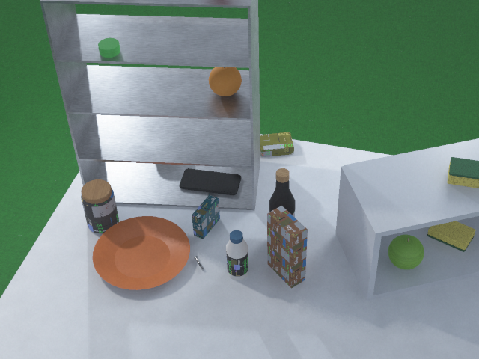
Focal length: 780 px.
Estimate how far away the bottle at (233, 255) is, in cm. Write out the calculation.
Actual size: about 4.7 cm
Edge pixels: (226, 255), (247, 255)
Size in pixels = 247 - 226 = 21 px
Depth = focal length * actual size / size in pixels = 780 * 4.7 / 21 = 174.6 cm
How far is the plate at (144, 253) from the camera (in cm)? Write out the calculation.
Actual size: about 23.1 cm
Edge pixels: (93, 253), (189, 253)
Size in pixels = 189 - 93 = 96 px
Depth = focal length * actual size / size in pixels = 780 * 23.1 / 96 = 187.7 cm
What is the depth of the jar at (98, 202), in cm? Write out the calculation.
Actual size: about 12.9 cm
Edge pixels: (93, 180), (105, 231)
Size in pixels = sqrt((105 - 93)^2 + (231 - 180)^2) = 52 px
Depth = focal length * actual size / size in pixels = 780 * 12.9 / 52 = 193.5 cm
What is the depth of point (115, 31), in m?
1.79
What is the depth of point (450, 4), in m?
4.15
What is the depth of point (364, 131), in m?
3.42
